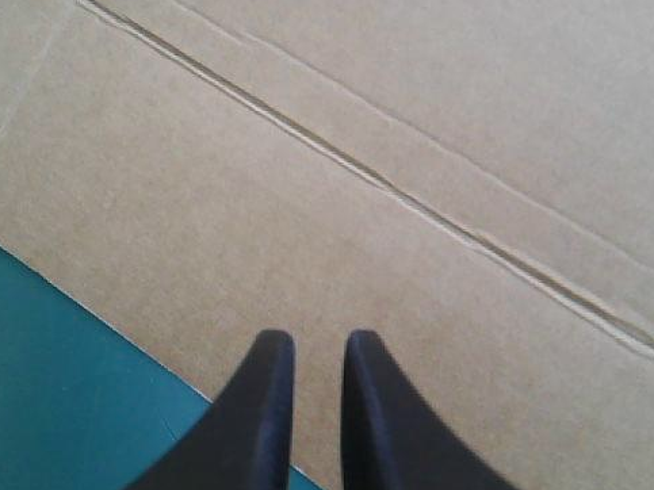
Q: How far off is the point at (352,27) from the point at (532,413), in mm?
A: 160
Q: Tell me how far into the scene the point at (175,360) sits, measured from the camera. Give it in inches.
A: 9.7
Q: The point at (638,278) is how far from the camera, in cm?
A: 24.3
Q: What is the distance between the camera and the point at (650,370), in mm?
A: 238
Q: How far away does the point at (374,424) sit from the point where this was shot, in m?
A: 0.089
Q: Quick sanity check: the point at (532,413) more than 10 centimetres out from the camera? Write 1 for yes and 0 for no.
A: 1
